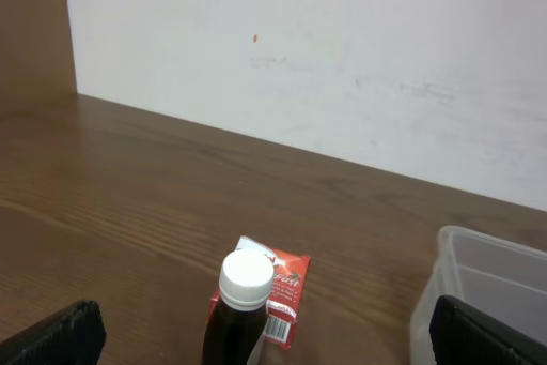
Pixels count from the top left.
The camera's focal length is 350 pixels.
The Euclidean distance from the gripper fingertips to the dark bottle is 11.2 cm.
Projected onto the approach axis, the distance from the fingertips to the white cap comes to 7.5 cm.
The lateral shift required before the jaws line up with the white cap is 0.7 cm left.
